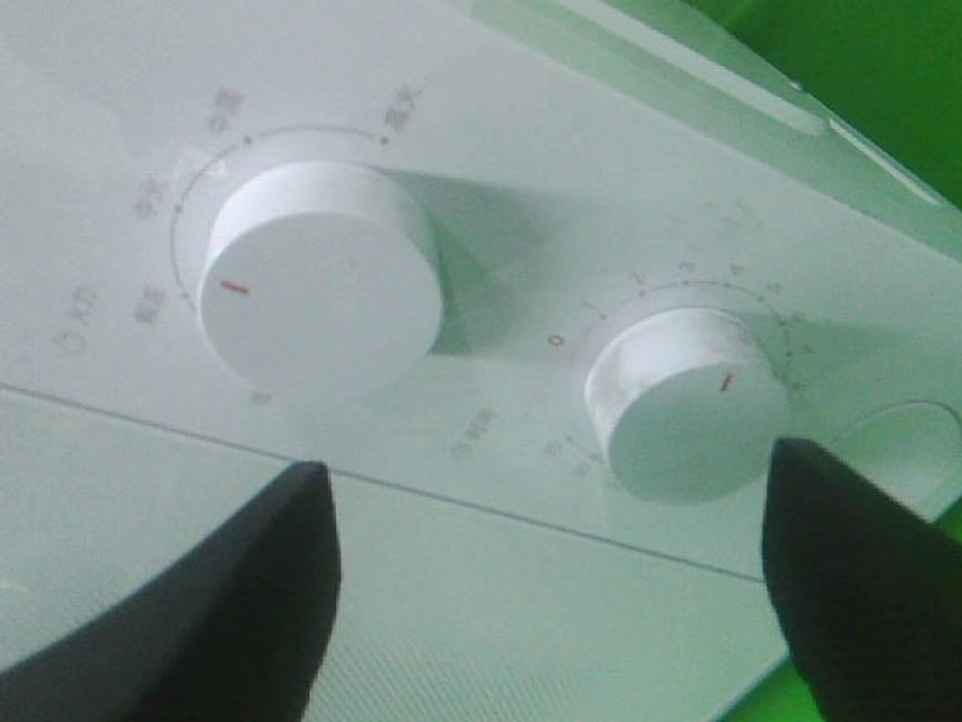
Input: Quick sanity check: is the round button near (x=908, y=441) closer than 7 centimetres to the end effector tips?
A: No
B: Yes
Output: A: No
